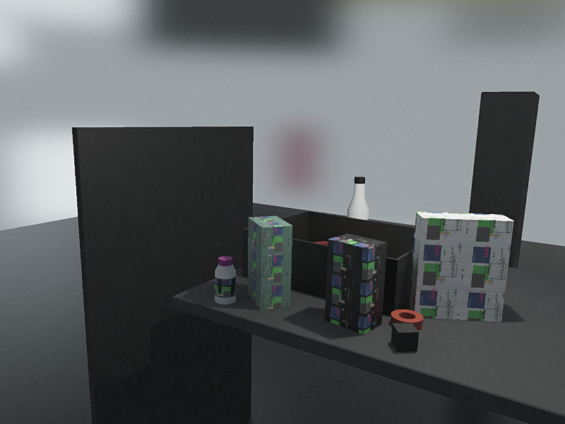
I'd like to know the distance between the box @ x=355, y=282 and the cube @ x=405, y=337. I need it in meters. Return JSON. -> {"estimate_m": 0.13}
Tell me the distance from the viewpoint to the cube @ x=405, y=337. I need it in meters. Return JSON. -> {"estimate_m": 0.79}
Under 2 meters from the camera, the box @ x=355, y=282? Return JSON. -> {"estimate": true}
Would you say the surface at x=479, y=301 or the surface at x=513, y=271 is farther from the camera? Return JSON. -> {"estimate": "surface at x=513, y=271"}
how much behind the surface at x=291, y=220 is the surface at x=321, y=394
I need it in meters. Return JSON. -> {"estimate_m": 0.78}
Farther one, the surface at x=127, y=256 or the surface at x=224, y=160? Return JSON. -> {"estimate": "surface at x=224, y=160"}
